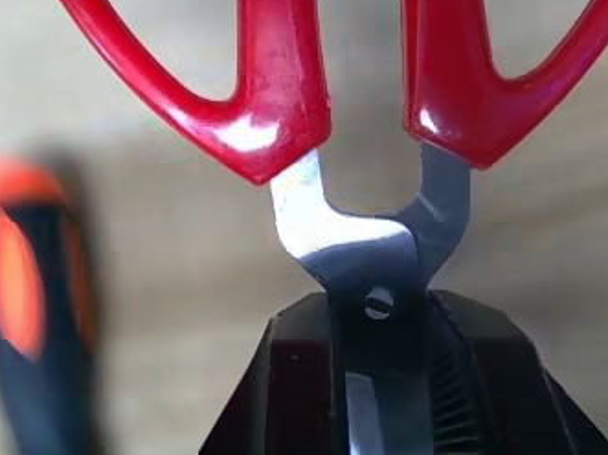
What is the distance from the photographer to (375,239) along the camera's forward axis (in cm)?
9.3

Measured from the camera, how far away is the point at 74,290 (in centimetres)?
17.3

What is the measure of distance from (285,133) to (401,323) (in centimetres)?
3.0

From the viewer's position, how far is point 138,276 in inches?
7.32

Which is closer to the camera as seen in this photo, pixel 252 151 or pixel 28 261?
pixel 252 151

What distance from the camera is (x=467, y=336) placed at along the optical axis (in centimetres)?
8.2

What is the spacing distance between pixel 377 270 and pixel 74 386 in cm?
10.0

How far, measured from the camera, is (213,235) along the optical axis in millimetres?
188

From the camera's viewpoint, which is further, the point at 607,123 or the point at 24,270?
the point at 607,123

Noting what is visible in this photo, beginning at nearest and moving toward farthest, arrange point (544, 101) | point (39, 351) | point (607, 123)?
point (544, 101) < point (39, 351) < point (607, 123)

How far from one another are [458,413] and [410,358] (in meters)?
0.019

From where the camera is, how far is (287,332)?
84 mm

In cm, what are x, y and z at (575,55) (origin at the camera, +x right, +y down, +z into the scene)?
(3.1, -2.0, 8.3)

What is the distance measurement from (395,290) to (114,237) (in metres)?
0.113

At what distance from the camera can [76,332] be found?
17.0 cm

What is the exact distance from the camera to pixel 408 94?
0.085 m

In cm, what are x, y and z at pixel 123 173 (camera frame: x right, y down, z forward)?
(-4.8, -1.4, 19.4)

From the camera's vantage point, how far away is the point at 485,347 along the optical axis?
0.080 m

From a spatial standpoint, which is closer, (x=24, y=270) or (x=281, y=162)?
(x=281, y=162)

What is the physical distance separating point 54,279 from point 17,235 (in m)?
0.013

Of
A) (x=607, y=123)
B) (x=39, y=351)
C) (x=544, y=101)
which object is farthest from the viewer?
(x=607, y=123)

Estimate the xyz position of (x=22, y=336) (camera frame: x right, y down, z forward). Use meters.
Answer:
(-0.063, 0.025, 0.163)
